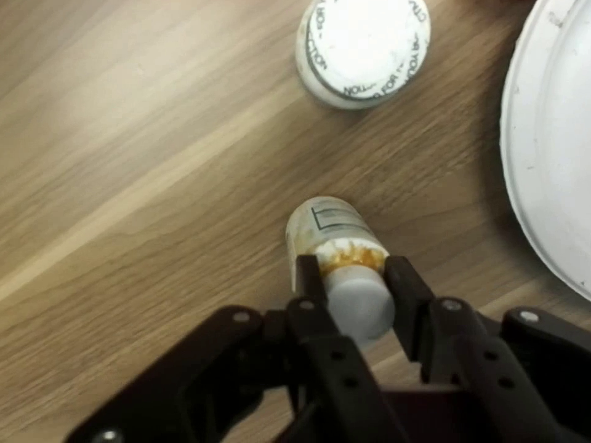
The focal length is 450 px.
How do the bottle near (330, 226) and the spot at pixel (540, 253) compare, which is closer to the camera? That would be the bottle near (330, 226).
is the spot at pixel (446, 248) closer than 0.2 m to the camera no
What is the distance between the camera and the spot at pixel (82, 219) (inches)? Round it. About 10 in from the camera.
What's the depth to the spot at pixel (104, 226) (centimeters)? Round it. It's about 25 cm away.
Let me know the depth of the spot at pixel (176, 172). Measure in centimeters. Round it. 24 cm.
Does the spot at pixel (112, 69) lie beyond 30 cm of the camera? no
